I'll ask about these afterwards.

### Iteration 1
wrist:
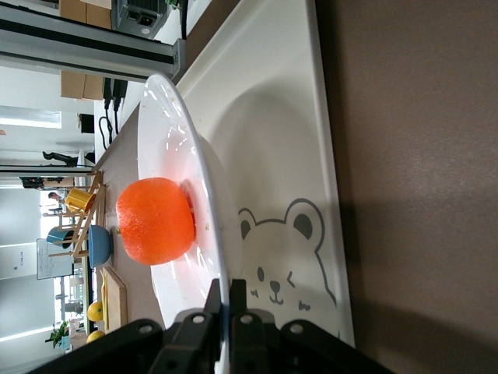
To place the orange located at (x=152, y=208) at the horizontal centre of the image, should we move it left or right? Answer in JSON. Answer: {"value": "right"}
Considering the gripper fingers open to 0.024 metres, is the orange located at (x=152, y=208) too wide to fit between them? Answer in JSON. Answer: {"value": true}
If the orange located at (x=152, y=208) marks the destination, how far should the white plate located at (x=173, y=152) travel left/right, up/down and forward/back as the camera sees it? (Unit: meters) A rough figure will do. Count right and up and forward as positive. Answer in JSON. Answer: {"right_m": -0.01, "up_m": -0.04, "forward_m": -0.02}

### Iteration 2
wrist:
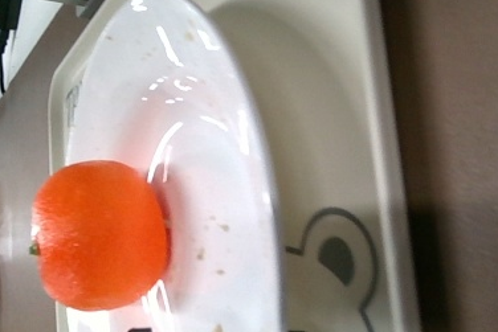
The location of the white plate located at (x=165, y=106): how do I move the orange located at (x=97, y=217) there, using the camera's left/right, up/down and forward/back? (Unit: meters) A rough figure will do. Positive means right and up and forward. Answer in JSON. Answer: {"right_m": 0.03, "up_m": 0.05, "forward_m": 0.01}
